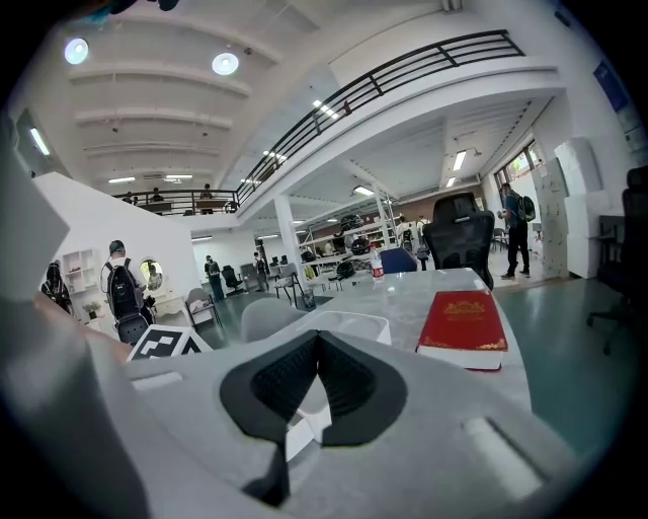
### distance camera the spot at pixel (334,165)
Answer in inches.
The spot at pixel (334,165) lies at roughly 96 in from the camera.

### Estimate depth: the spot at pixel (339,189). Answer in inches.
Relative to the camera, the spot at pixel (339,189) sits at a depth of 160 in.

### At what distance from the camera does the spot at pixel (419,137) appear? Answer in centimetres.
The estimated depth of the spot at pixel (419,137) from the camera is 207 cm.

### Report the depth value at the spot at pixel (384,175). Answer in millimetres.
Along the camera's viewing axis, the spot at pixel (384,175) is 3610 mm out.

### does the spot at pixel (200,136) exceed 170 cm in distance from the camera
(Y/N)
Y

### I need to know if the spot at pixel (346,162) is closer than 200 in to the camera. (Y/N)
Y

